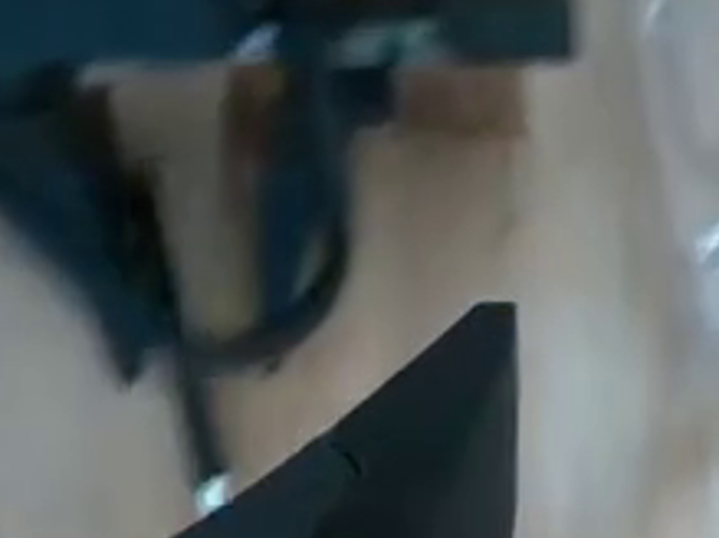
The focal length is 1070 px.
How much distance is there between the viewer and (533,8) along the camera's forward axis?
21.3cm

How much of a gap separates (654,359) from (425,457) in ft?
0.697

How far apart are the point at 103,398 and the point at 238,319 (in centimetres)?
3.6

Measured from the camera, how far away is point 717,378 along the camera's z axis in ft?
0.888

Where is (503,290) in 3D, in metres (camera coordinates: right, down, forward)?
(0.038, 0.006, 0.279)

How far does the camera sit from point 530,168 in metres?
0.285

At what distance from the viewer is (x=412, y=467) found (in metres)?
0.072

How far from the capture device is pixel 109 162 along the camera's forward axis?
0.257 meters

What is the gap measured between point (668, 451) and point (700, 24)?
0.397 ft

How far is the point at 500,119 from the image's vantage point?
0.289 meters

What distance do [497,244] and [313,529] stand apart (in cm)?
22.1

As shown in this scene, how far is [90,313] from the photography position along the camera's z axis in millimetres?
261

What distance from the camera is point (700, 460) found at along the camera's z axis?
0.875ft

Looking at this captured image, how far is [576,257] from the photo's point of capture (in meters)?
0.279

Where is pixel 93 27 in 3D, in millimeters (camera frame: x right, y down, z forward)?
(-43, -40, 182)

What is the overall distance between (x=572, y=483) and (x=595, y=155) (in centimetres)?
8.7

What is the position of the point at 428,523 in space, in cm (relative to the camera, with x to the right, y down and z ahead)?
(0.4, 1.5, 6.6)
